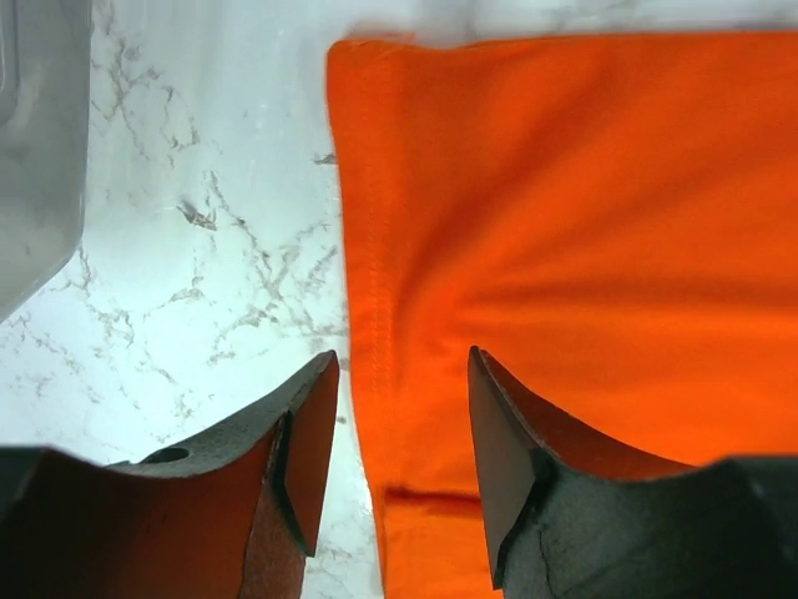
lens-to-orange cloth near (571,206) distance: 16.9cm
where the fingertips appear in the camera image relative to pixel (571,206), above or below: below
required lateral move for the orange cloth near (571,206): right
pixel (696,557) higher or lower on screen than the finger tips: lower
